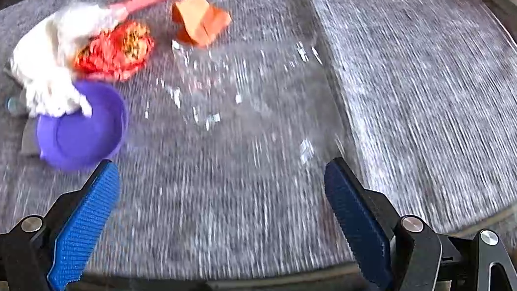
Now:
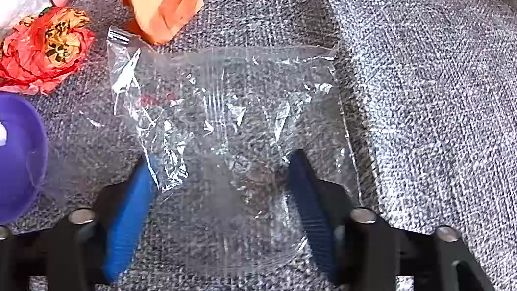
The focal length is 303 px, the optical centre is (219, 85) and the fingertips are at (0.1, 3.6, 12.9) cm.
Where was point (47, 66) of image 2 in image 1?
[125, 61]
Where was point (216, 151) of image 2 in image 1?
[245, 108]
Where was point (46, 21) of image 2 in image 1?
[122, 31]
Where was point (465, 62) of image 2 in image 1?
[421, 46]
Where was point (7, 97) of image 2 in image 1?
[92, 83]
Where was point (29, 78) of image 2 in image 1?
[111, 69]
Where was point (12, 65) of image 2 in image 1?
[97, 60]
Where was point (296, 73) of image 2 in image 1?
[295, 58]
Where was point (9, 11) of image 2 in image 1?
[94, 23]
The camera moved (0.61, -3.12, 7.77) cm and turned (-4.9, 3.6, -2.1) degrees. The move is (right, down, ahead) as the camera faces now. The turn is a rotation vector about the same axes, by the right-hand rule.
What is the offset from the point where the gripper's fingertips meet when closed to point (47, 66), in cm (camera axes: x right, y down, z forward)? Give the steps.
In image 1: (125, 61)
Lens distortion: too large to triangulate
Depth by eye ≈ 14.6 cm
Right of the camera ≈ -9.4 cm
Down from the camera ≈ -1.0 cm
Offset = (right, down, depth) − fingertips = (-9.4, -1.0, 14.6) − (0.1, 3.6, 12.9) = (-9.5, -4.6, 1.7) cm
If I closed now, would that point be between the fingertips? no
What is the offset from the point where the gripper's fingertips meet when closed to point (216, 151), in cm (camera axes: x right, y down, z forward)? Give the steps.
In image 1: (245, 108)
Lens distortion: small
Corrected for the turn = (245, 108) rotated by (4.9, -3.6, 2.1) degrees = (225, 83)
Parallax in y = 83 − 151 = -68 px
Pixels from centre = 83 − 85 = -2 px
Depth = (focal length × move down − pixels from centre × move ahead) / parallax = (303 × (-3.12) − (-2) × 7.77) / (-68) = (-945.36 − (-15.54)) / (-68) = -929.82 / (-68) = 13.7 cm
Right of the camera = (x − centre x) × depth / focal length = (216 − 219) × 13.7 / 303 = -0.1 cm
Down from the camera = (y − centre y) × depth / focal length = (151 − 85) × 13.7 / 303 = 3.0 cm
Offset = (right, down, depth) − fingertips = (-0.1, 3.0, 13.7) − (0.1, 3.6, 12.9) = (-0.2, -0.6, 0.8) cm
If I closed now, would that point be between the fingertips? maybe
